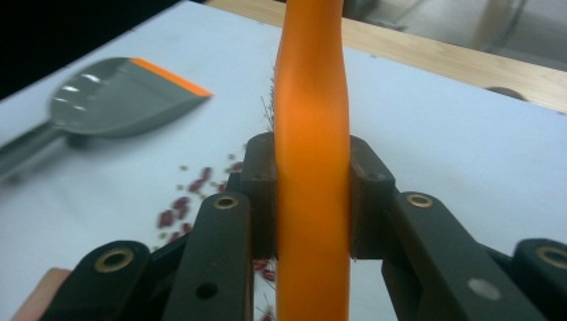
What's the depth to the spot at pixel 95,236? About 0.264 meters
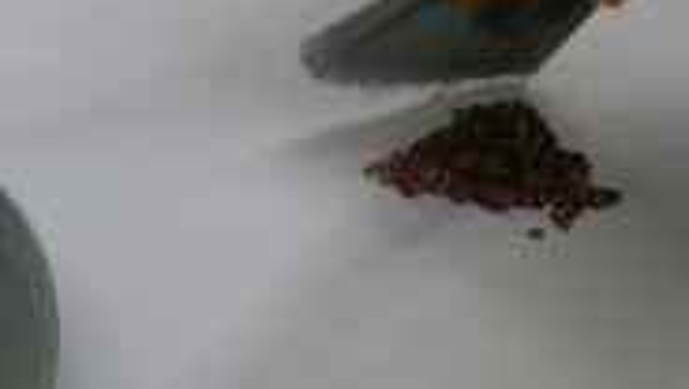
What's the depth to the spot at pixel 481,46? About 0.319 meters
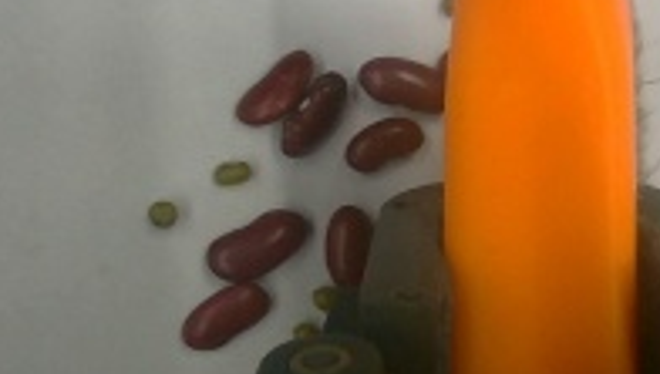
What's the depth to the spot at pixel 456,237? About 0.077 meters
